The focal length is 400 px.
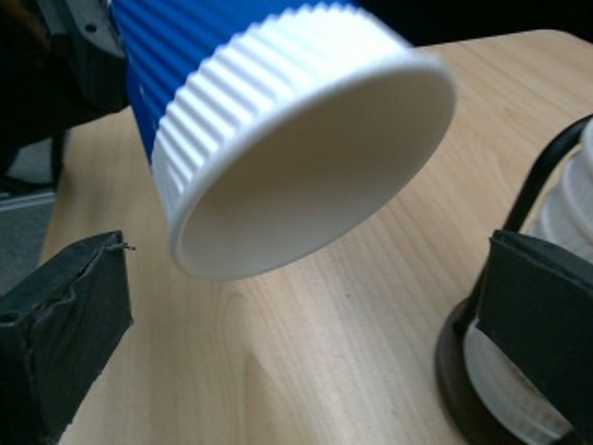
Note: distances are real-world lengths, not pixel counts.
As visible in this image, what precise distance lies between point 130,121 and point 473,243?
0.330m

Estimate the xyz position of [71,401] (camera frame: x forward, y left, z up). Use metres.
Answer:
(0.065, 0.038, -0.030)

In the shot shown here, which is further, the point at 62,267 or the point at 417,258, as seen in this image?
the point at 417,258

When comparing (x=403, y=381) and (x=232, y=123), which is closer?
(x=232, y=123)

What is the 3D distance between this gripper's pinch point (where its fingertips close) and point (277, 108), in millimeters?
52

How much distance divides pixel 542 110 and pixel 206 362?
1.245ft

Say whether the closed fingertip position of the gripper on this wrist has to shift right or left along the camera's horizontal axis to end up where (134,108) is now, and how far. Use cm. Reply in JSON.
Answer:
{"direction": "left", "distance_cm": 4.5}

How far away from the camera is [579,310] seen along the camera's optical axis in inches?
2.69

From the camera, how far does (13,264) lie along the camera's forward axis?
1.073m

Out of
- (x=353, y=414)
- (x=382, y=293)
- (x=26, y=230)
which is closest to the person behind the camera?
(x=353, y=414)

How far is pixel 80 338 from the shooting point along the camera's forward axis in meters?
0.066

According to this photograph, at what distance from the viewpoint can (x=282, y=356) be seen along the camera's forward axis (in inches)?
8.48

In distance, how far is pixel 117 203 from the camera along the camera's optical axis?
0.306 metres

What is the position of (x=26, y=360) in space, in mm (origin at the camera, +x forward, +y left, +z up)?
(54, 38, -19)

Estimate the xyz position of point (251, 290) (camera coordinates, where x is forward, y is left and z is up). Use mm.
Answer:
(247, 28, -42)

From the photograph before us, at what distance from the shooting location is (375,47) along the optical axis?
7.4 centimetres

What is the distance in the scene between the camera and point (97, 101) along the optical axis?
113 millimetres

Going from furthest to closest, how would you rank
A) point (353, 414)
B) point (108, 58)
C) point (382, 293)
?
point (382, 293), point (353, 414), point (108, 58)

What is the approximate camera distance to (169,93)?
0.086 m

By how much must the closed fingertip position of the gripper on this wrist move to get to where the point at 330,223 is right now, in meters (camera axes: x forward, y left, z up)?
(0.009, -0.009, 0.006)

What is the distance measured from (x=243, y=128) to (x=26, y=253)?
1288 mm

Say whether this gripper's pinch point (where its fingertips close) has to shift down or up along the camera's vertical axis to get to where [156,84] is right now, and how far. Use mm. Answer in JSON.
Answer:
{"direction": "up", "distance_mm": 38}

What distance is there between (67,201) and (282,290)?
0.193 meters

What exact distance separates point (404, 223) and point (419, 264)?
37 mm

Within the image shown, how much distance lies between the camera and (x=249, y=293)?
24.5cm

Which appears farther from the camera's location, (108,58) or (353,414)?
(353,414)

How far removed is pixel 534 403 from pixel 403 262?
0.115 m
